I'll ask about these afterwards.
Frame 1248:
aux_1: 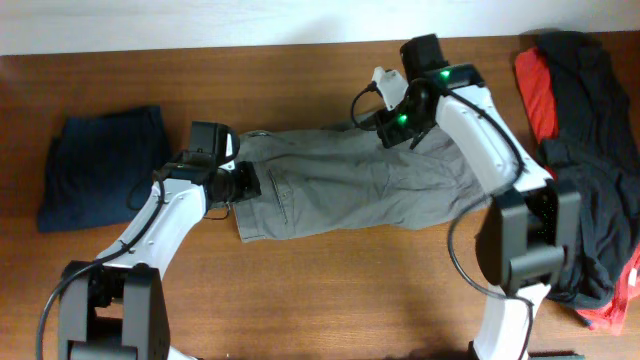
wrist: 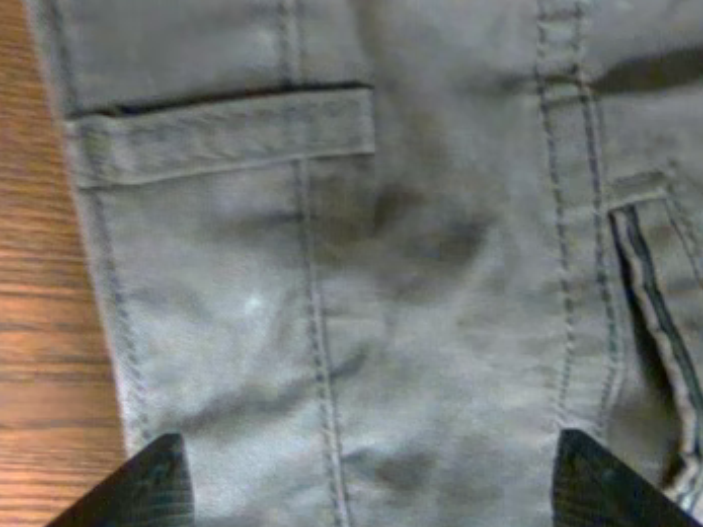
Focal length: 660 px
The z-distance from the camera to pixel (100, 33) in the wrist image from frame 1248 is 13 cm.
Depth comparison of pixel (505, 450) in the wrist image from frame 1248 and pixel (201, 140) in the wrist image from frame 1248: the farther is pixel (505, 450) in the wrist image from frame 1248.
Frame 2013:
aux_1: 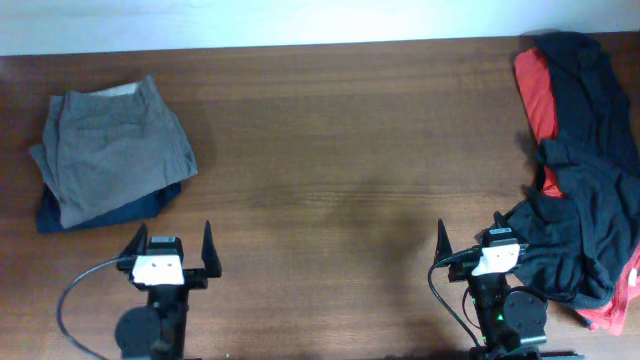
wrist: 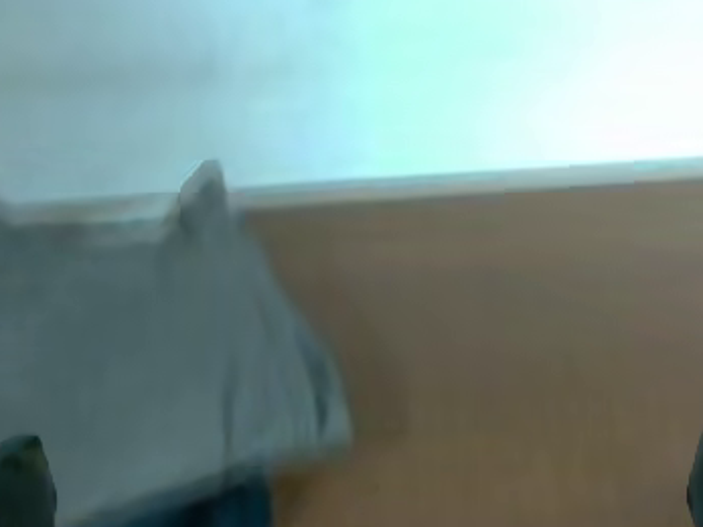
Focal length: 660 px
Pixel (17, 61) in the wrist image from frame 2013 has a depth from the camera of 58 cm.
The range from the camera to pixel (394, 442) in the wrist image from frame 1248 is 15 cm.
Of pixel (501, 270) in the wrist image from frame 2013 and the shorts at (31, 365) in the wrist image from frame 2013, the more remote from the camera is pixel (501, 270) in the wrist image from frame 2013.
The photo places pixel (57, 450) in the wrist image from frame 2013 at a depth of 28 cm.
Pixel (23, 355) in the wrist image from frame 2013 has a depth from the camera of 32 cm.
